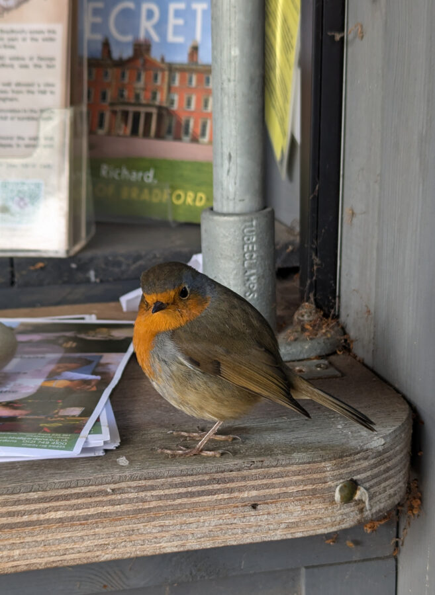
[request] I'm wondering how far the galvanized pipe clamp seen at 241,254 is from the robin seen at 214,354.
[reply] About 9.0cm, straight-line.
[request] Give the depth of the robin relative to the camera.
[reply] I'd say 51.9cm.
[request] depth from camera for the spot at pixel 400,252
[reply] Its depth is about 54.6cm.
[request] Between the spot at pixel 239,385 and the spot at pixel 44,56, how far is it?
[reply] They're about 32.9cm apart.
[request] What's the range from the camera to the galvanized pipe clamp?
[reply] That's 59.2cm.
